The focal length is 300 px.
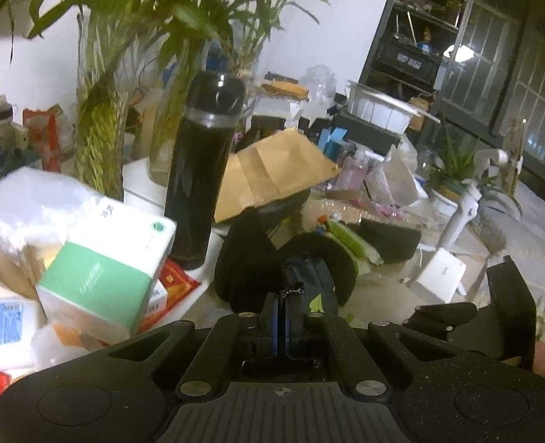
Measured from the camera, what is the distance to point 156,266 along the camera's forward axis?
0.822ft

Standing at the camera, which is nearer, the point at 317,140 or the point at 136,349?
the point at 136,349

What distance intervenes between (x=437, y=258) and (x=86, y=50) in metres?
0.681

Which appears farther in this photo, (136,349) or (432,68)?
(432,68)

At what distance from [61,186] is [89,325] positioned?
0.191m

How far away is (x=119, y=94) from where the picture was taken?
300mm

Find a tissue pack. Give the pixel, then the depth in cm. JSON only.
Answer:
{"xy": [106, 278], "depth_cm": 21.3}

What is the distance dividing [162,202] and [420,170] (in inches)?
44.63

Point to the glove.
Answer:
[317,282]

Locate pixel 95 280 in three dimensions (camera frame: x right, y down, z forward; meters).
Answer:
(-0.144, 0.047, 0.206)

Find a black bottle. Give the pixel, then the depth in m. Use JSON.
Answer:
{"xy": [201, 174], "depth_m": 0.320}

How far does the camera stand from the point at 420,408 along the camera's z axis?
0.047 meters

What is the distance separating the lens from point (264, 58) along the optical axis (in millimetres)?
1359

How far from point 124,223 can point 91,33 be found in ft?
0.723

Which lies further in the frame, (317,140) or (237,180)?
(317,140)

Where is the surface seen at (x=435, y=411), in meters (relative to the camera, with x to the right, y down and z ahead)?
(0.034, 0.040, 0.046)

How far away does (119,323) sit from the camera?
0.194 metres

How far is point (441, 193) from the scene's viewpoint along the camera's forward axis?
1.524 m

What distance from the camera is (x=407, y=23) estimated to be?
1076mm

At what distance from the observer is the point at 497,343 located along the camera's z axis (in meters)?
0.200
